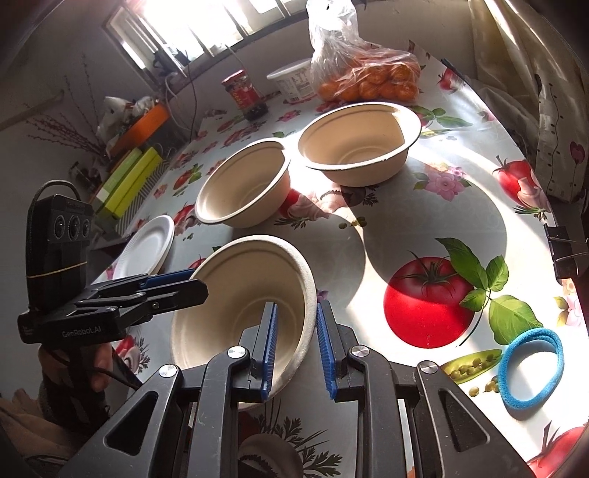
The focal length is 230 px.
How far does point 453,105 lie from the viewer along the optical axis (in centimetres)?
22.4

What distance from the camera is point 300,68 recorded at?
372 millimetres

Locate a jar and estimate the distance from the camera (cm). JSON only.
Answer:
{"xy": [244, 94], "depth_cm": 44.5}

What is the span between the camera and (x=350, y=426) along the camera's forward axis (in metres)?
0.11

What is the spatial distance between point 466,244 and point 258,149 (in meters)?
0.26

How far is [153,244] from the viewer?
0.36 metres

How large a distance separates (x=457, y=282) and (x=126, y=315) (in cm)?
21.9

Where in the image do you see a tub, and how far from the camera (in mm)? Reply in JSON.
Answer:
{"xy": [293, 81], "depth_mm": 398}

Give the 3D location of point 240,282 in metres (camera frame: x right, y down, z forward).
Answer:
(-0.047, 0.028, 0.193)

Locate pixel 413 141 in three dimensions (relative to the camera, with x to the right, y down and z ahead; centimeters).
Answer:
(9.7, -8.9, 15.1)

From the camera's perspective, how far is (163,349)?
0.727ft

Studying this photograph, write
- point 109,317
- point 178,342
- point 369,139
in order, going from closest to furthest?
point 109,317, point 178,342, point 369,139

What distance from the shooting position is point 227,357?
0.247 feet

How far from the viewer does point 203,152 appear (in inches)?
21.38

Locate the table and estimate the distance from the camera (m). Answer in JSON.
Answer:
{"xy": [423, 206], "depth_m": 0.175}

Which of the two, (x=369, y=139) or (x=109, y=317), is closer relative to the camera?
(x=109, y=317)

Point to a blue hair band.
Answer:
(532, 367)

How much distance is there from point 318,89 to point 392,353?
448 mm

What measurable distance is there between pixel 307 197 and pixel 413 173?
11.8 cm

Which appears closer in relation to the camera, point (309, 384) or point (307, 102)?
point (309, 384)

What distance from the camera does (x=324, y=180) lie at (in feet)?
0.82
